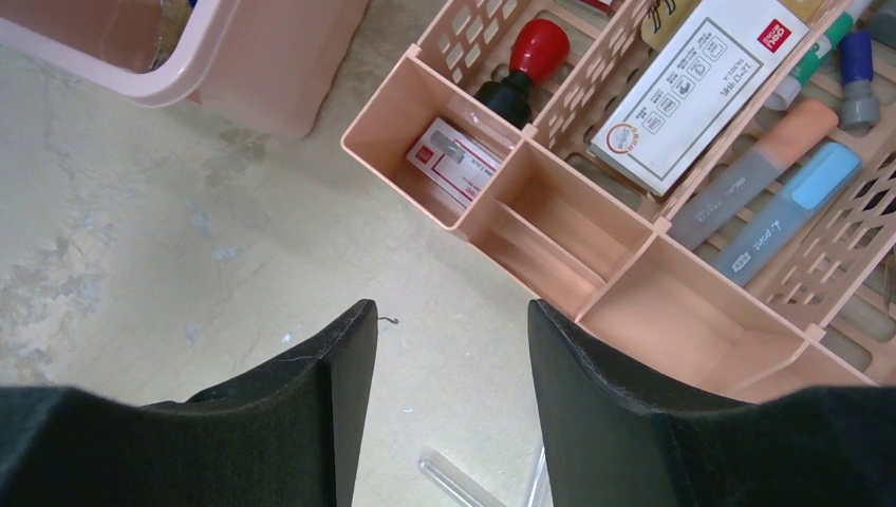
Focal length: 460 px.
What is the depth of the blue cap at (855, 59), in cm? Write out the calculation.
Physical size ~ 2.9 cm
Edges: (854, 32), (857, 79)
Size in the image = sqrt((857 - 854)**2 + (79 - 32)**2) = 47 px
Depth = focal length * physical size / size in the image = 460 * 2.9 / 47 = 28.4 cm
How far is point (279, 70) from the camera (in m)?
0.278
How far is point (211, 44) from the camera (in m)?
0.214
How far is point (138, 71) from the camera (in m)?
0.372
